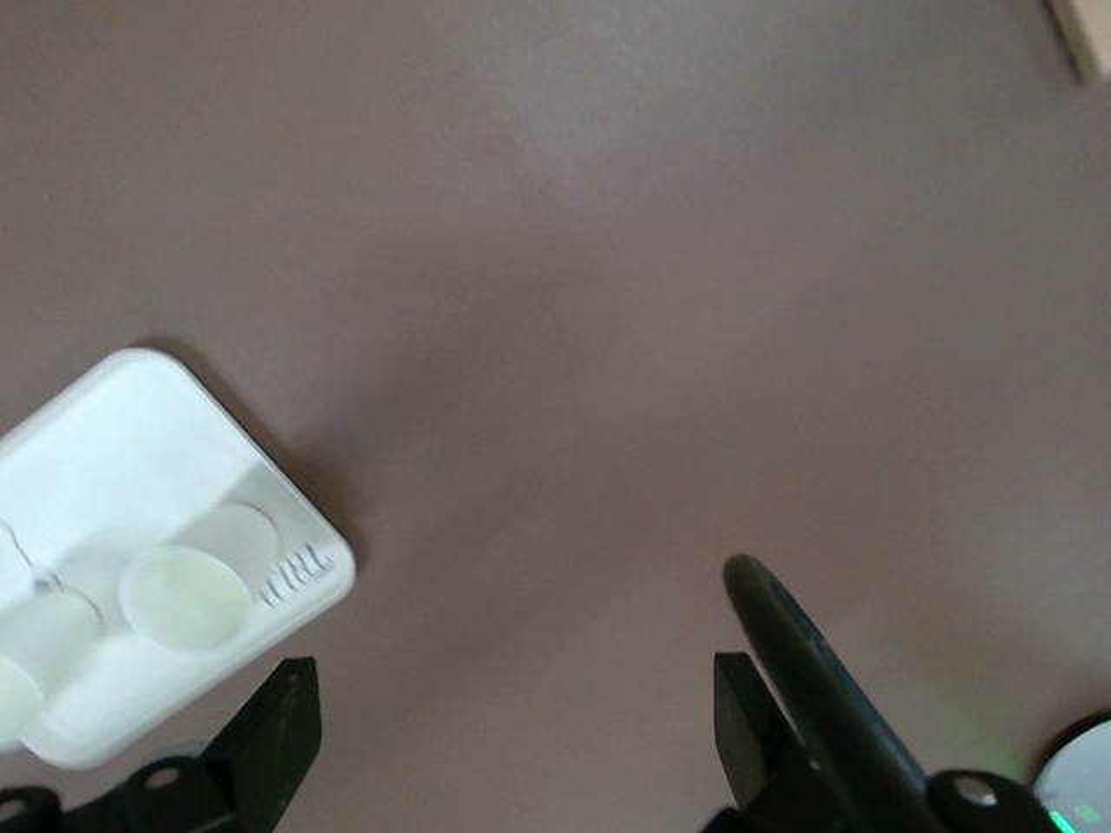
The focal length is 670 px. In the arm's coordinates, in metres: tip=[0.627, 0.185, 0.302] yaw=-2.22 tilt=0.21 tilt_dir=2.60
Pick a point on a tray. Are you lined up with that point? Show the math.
Tray: pixel (124, 436)
Going straight down, the gripper lands at: (526, 363)
Error right in the picture ~ -0.271 m
Error up in the picture ~ -0.041 m
Picture right, in the arm's axes = (cos(yaw), sin(yaw)) = (cos(-2.22), sin(-2.22)) = (-0.605, -0.797)
Picture up, in the arm's axes = (-sin(yaw), cos(yaw)) = (0.797, -0.605)
Move = error right * picture right + error up * picture up = -0.271 * (-0.605, -0.797) + (-0.041) * (0.797, -0.605) = (0.131, 0.241) m
Target = tip + move = (0.627, 0.185) + (0.131, 0.241) = (0.758, 0.426) m
Distance to move = sqrt(0.131**2 + 0.241**2) = 0.274 m
Lined up (within 0.02 m)? 0.274 >= 0.02, so no
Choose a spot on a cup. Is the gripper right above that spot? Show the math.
Cup: pixel (183, 599)
Going straight down, the gripper lands at: (526, 363)
Error right in the picture ~ -0.216 m
Error up in the picture ~ -0.126 m
Picture right, in the arm's axes = (cos(yaw), sin(yaw)) = (cos(-2.22), sin(-2.22)) = (-0.605, -0.797)
Picture up, in the arm's axes = (-sin(yaw), cos(yaw)) = (0.797, -0.605)
Move = error right * picture right + error up * picture up = -0.216 * (-0.605, -0.797) + (-0.126) * (0.797, -0.605) = (0.030, 0.248) m
Target = tip + move = (0.627, 0.185) + (0.030, 0.248) = (0.657, 0.433) m
Distance to move = sqrt(0.030**2 + 0.248**2) = 0.250 m
Lined up (within 0.02 m)? 0.250 >= 0.02, so no
